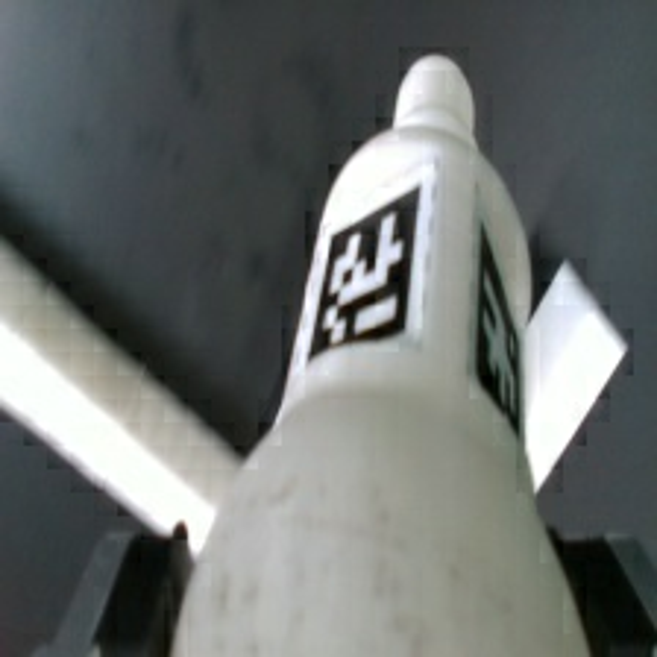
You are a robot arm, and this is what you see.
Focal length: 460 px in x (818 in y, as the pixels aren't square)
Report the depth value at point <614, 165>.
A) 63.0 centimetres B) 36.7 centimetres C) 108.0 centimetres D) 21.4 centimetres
D
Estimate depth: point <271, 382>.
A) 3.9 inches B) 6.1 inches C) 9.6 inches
C
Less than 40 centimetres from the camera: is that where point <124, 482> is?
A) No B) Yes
B
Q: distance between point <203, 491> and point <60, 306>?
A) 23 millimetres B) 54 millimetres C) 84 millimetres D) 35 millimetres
C
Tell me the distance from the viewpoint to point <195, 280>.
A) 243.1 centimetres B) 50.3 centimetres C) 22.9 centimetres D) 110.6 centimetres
C
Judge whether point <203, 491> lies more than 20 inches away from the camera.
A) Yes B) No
B
